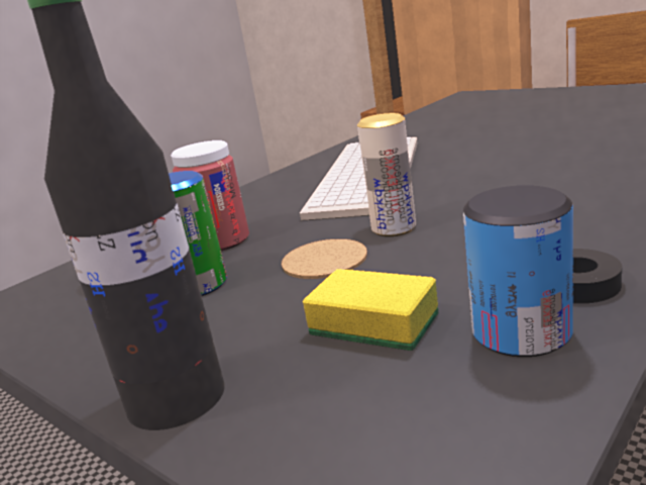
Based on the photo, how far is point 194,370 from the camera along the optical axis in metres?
0.417

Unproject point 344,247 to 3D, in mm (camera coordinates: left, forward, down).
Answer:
(-25, 668, 5)

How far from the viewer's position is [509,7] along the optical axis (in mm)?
1560

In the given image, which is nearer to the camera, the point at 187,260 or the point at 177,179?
the point at 187,260

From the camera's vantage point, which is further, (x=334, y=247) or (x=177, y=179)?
(x=334, y=247)

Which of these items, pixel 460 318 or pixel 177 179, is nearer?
pixel 460 318

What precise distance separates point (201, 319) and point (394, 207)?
0.311 metres

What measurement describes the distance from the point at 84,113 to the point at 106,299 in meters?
0.118

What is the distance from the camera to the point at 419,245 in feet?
2.132

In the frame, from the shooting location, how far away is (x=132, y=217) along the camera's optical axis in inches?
14.42

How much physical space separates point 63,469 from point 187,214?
53.36 inches

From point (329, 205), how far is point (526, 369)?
0.409 meters

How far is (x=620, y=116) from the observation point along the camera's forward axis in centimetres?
102.3

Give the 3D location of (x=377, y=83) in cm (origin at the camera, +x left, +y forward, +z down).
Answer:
(-22.2, 242.6, -65.5)

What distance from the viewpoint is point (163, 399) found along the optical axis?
0.411 m

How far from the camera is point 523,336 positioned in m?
0.420

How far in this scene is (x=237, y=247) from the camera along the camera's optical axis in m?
0.734
